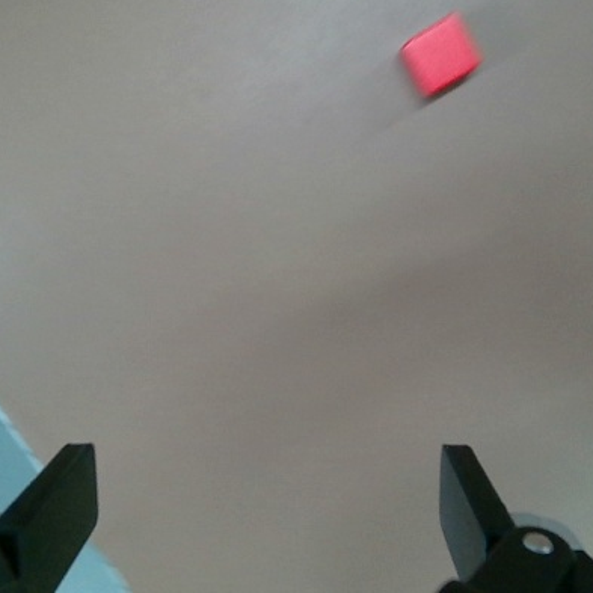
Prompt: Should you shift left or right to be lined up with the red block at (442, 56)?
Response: right

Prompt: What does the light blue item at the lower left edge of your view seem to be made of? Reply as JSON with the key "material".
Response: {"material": "fabric"}

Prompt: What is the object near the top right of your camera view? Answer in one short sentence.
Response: It is a small red block.

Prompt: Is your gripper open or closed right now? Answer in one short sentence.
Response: My gripper is open.

